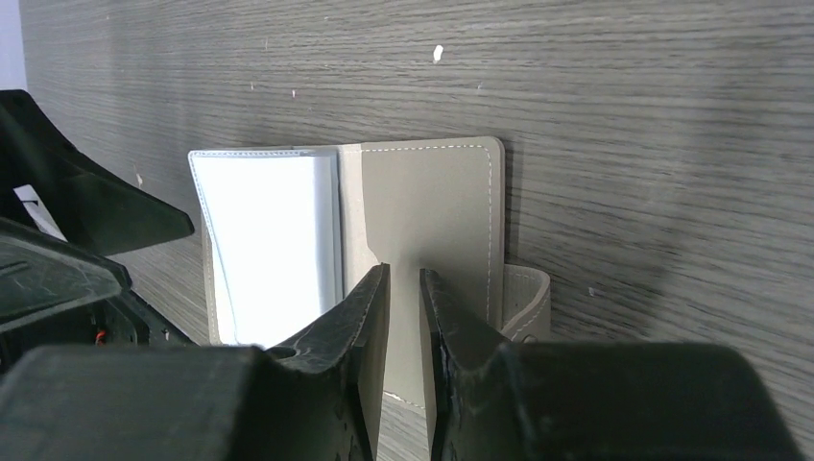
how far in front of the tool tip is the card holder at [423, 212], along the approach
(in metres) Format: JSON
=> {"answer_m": 0.017}
